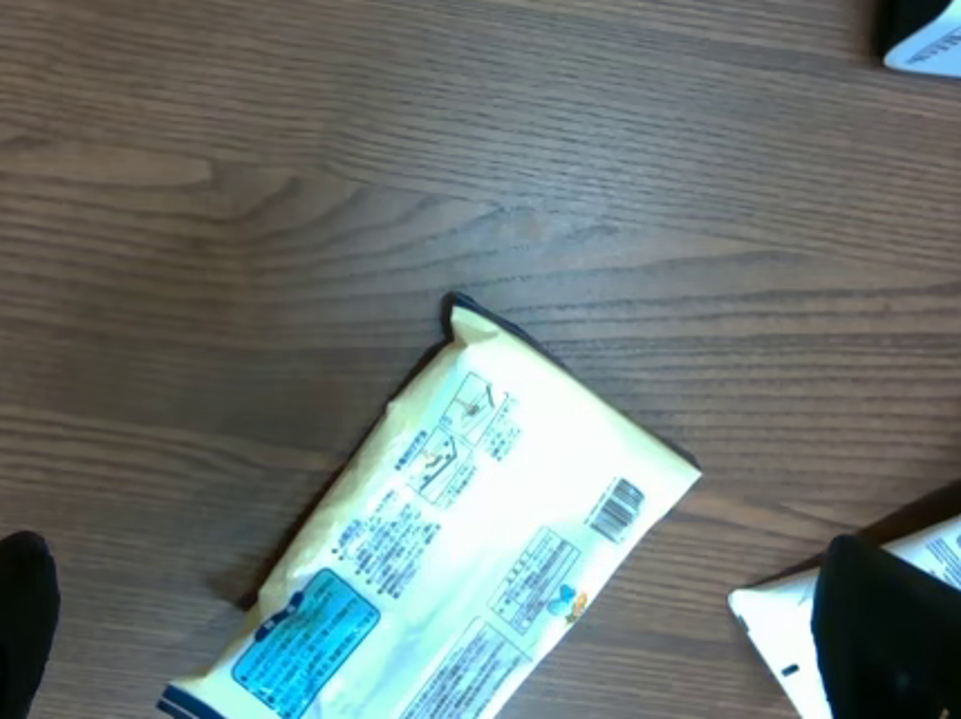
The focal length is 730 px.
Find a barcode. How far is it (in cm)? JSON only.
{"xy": [617, 514], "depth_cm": 30.9}
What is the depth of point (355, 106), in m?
0.332
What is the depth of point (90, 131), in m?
0.326
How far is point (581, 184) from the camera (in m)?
0.339
